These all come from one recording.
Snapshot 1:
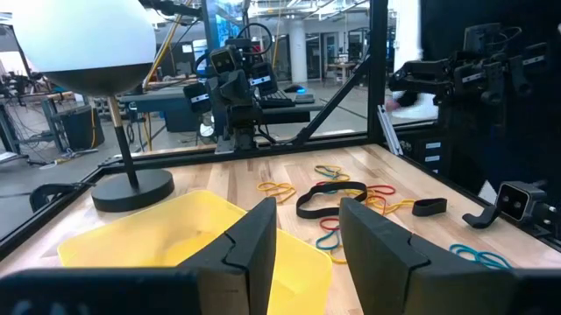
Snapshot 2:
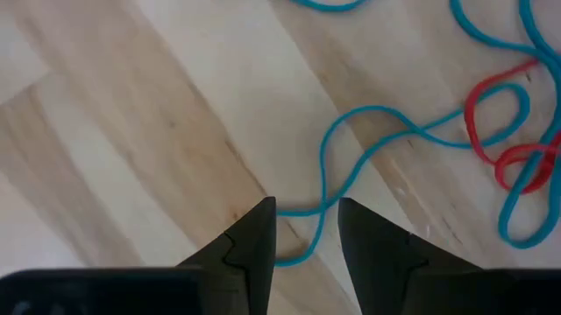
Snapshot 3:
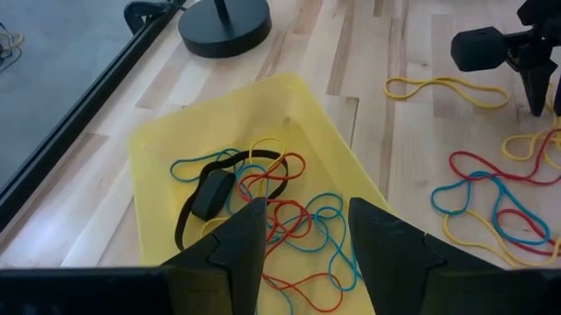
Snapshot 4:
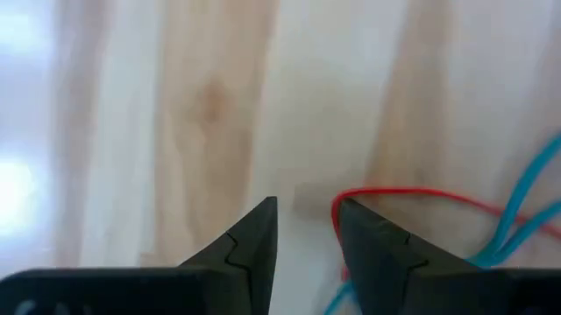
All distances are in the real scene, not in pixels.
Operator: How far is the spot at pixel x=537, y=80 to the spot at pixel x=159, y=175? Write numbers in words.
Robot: thirteen centimetres
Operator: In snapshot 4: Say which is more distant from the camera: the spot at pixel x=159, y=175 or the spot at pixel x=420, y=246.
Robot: the spot at pixel x=159, y=175
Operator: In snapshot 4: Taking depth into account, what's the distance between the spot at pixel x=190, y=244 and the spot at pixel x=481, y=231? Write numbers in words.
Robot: eleven centimetres
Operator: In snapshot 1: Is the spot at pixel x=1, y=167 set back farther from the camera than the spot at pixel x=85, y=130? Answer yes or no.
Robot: no
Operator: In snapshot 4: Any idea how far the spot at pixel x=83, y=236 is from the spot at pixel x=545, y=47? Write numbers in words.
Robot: eighteen centimetres
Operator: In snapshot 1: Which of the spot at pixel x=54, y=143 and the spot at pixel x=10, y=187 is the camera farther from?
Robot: the spot at pixel x=54, y=143
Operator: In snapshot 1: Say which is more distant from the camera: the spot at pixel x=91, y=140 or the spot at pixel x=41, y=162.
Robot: the spot at pixel x=91, y=140
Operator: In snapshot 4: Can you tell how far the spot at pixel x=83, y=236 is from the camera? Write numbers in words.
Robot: twelve centimetres
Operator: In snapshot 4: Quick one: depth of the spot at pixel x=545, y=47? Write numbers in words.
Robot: eight centimetres
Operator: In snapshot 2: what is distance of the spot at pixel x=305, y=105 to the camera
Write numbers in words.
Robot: twelve centimetres
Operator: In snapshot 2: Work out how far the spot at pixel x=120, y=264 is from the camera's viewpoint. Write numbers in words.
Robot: thirteen centimetres
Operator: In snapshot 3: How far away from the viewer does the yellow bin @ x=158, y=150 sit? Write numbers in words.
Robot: thirty-one centimetres
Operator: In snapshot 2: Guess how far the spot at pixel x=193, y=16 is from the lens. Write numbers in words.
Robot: eleven centimetres
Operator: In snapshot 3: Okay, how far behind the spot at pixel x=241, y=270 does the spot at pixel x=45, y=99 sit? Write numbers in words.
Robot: one hundred seventy-five centimetres
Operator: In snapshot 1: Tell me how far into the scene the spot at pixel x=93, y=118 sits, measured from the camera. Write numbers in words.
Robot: three hundred thirty-five centimetres
